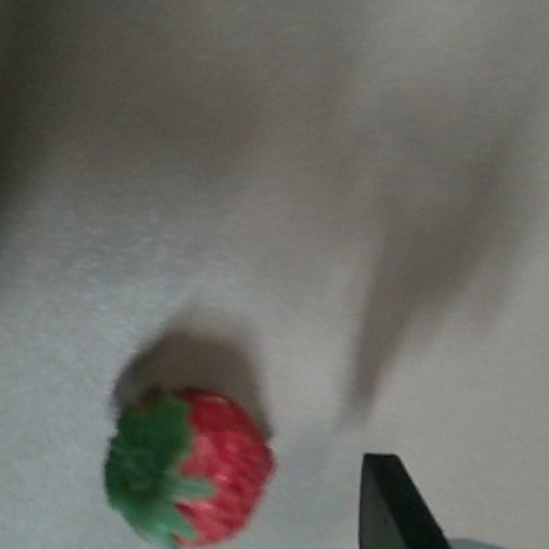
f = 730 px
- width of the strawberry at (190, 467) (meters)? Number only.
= 0.032
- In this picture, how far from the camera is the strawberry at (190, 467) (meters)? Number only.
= 0.144
